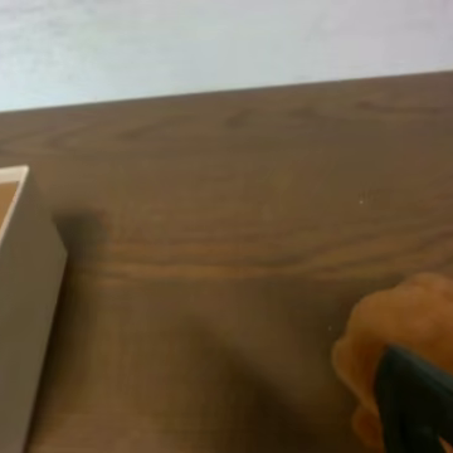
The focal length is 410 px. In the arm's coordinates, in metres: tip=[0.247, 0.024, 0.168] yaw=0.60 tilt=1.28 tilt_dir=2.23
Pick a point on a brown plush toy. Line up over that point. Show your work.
Brown plush toy: at (433, 315)
Going straight down, the gripper lands: below the picture
Error right in the picture ≈ 0.114 m
Error up in the picture ≈ 0.076 m
Picture right, in the arm's axes = (cos(yaw), sin(yaw)) = (cos(0.60), sin(0.60)) = (0.825, 0.565)
Picture up, in the arm's axes = (-sin(yaw), cos(yaw)) = (-0.565, 0.825)
Move = error right × picture right + error up × picture up = 0.114 × (0.825, 0.565) + 0.076 × (-0.565, 0.825) = (0.051, 0.127) m
New position = tip + move = (0.247, 0.024) + (0.051, 0.127) = (0.298, 0.151) m
Distance to move = √(0.051² + 0.127²) = 0.137 m
Lined up before the move (within 0.02 m)? 0.137 ≥ 0.02, so no
